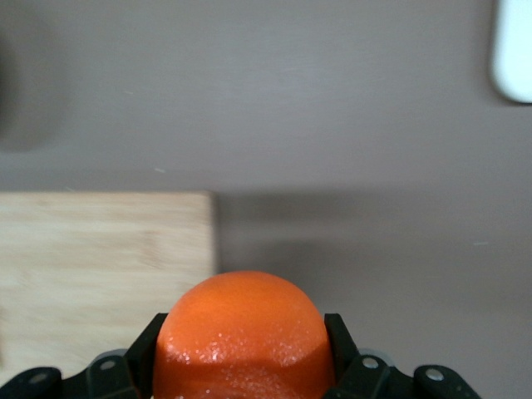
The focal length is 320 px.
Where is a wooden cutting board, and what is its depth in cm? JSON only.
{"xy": [95, 262], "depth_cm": 29.9}
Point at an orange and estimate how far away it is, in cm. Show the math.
Position in the image: (244, 336)
Opposite edges: (159, 334), (327, 334)
Apparent span = 327 − 159 = 168 px
Physical span ≈ 6.7 cm
Distance = focal length × physical span / apparent span = 320 × 6.7 / 168 = 12.8 cm
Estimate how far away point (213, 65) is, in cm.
27.9
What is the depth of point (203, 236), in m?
0.293
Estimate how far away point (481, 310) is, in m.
0.316
